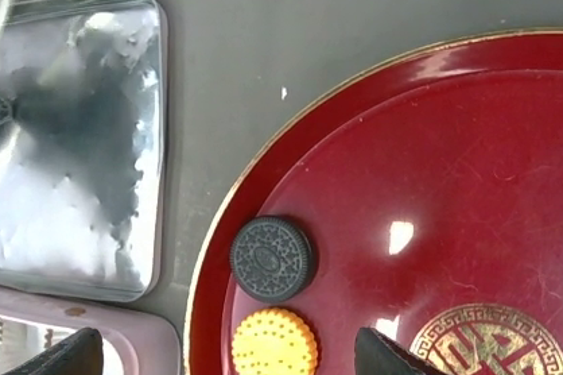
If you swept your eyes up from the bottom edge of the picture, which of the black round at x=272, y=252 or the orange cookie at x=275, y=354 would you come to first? the orange cookie
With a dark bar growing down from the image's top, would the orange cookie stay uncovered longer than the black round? yes
